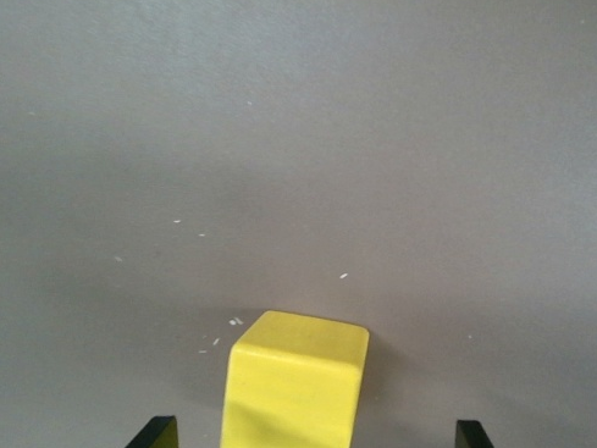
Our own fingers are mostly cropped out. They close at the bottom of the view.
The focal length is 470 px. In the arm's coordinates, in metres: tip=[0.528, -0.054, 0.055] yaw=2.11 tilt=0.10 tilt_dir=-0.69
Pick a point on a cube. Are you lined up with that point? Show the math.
Cube: pixel (294, 396)
Where the gripper would land: (324, 419)
Offset right in the image ≈ -0.011 m
Offset up in the image ≈ 0.009 m
Image right, in the arm's axes = (cos(yaw), sin(yaw)) = (cos(2.11), sin(2.11)) = (-0.513, 0.858)
Image up, in the arm's axes = (-sin(yaw), cos(yaw)) = (-0.858, -0.513)
Move = offset right × image right + offset up × image up = -0.011 × (-0.513, 0.858) + 0.009 × (-0.858, -0.513) = (-0.002, -0.014) m
Target = tip + move = (0.528, -0.054) + (-0.002, -0.014) = (0.526, -0.068) m
Length of the move = √((-0.002)² + (-0.014)²) = 0.014 m
Lined up (within 0.02 m)? 0.014 < 0.02, so yes
